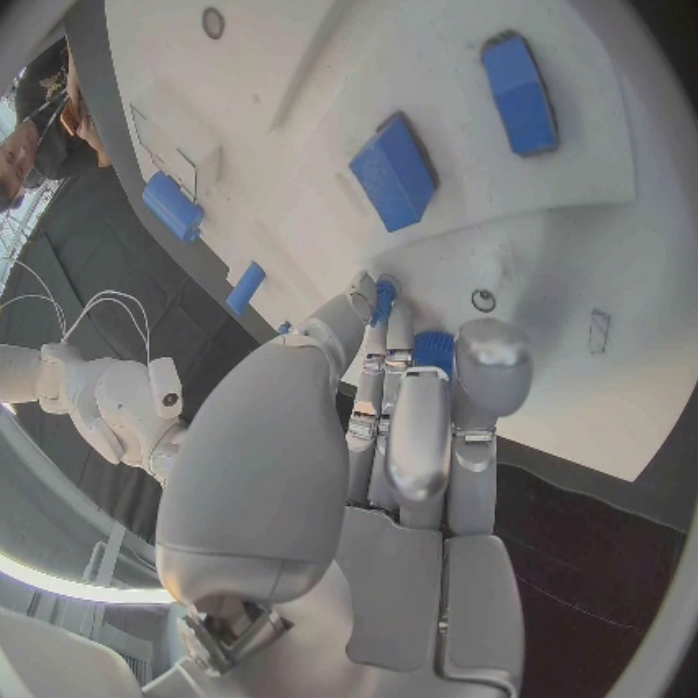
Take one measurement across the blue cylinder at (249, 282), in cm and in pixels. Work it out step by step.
Physical size ≈ 3.8 cm
Edges: (231, 310), (260, 267)
Size in the image = √((260 - 231)² + (310 - 267)²) = 52 px
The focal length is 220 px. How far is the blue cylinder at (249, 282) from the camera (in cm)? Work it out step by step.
Depth = focal length × physical size / size in the image = 220 × 3.8 / 52 = 16.1 cm
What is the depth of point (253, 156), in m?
0.094
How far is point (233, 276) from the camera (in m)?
0.255
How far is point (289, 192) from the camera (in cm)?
10.3
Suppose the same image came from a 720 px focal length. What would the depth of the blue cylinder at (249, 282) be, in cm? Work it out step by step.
Depth = focal length × physical size / size in the image = 720 × 3.8 / 52 = 52.6 cm
